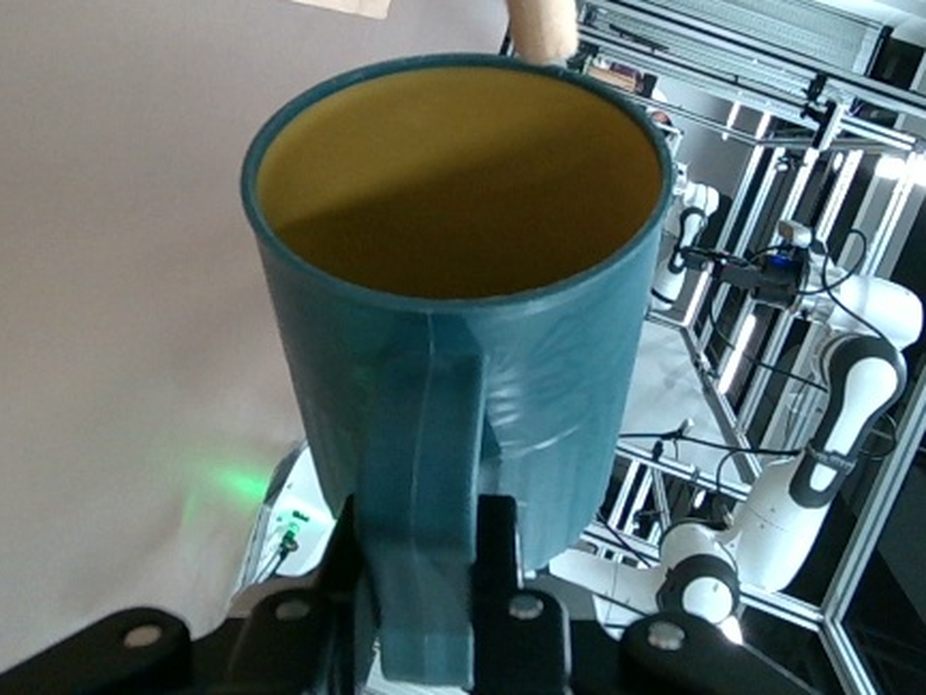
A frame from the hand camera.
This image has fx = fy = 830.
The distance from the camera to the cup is 19.4 centimetres.
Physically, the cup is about 10.8 centimetres in length.
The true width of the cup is 6.8 centimetres.
